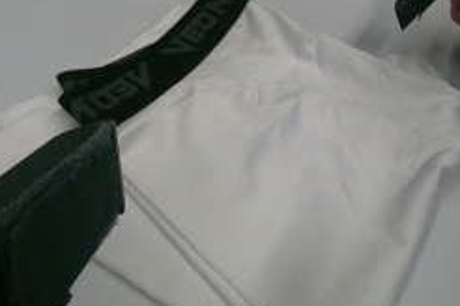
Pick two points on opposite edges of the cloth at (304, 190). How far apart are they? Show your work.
True span ≈ 18.1 cm
Edges: (140, 110), (421, 247)
Span in pixels = √((421 - 140)² + (247 - 110)²) = 313 px
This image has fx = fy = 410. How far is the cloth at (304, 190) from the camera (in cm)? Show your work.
Depth = focal length × true span / span in pixels = 410 × 18.1 / 313 = 23.7 cm
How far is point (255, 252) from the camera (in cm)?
20.2
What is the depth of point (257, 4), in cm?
32.1
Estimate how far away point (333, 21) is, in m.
0.376
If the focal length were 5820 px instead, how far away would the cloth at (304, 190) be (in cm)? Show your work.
Depth = focal length × true span / span in pixels = 5820 × 18.1 / 313 = 336.6 cm
